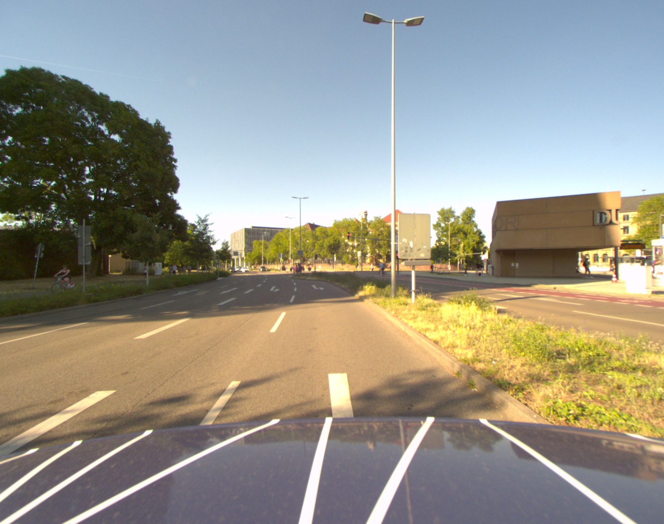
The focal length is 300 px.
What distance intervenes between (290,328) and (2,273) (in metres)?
35.2

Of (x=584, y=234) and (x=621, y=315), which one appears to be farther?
(x=584, y=234)

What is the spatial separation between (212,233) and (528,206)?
31500mm

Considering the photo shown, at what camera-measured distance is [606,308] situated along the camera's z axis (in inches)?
431

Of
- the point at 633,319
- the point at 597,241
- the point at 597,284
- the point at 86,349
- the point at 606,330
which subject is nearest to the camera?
the point at 86,349

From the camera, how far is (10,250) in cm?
2907

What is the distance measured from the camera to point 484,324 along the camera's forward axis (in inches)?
306

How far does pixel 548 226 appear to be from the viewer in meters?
27.8

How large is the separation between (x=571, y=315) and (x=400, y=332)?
6789 mm

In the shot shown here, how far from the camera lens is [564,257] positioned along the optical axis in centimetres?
3044

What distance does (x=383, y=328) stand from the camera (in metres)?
7.67

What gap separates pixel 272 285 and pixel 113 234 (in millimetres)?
17293

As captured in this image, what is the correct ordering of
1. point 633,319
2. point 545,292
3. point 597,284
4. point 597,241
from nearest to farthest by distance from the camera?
1. point 633,319
2. point 545,292
3. point 597,284
4. point 597,241

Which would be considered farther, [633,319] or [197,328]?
[633,319]

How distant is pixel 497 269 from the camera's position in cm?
3259

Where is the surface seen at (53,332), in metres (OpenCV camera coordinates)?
(-7.99, 2.02, 8.49)

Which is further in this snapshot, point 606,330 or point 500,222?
point 500,222

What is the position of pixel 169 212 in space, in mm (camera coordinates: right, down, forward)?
(-16484, -4957, 30389)

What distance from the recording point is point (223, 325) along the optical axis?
861 centimetres

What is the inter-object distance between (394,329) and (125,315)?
10322mm

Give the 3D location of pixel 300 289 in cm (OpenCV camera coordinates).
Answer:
(-223, 193, 2095)

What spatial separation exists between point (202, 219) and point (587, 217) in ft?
120

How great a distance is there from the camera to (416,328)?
7148 mm
